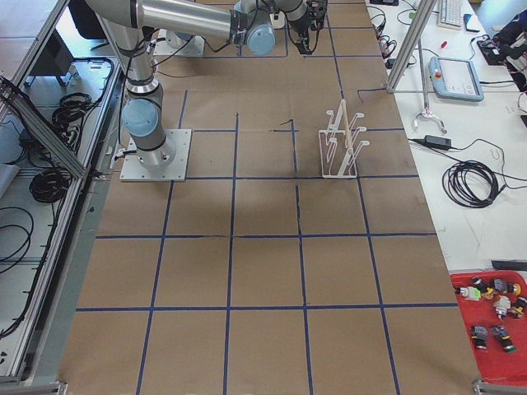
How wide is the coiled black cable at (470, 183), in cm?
21.1
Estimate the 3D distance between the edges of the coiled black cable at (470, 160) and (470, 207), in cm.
22.8
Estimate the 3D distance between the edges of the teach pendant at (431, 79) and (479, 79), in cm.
23.9
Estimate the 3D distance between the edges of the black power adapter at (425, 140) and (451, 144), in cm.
11.3
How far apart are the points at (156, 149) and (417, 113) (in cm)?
117.8
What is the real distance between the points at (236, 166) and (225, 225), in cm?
25.6
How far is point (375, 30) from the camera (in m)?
1.674
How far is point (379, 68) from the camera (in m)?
1.486
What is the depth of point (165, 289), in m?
0.976
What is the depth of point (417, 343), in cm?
88.9
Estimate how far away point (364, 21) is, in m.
1.686
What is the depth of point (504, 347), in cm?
93.1
